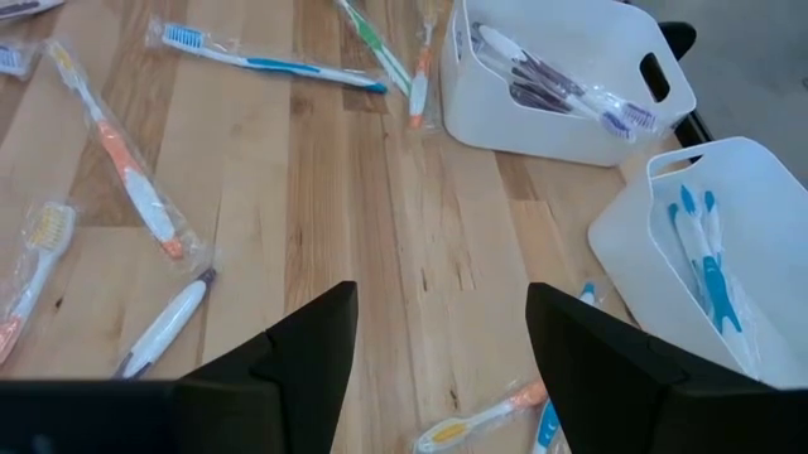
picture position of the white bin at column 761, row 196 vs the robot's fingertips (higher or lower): higher
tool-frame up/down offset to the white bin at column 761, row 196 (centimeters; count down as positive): 3.3
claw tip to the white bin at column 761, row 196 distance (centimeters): 35.0
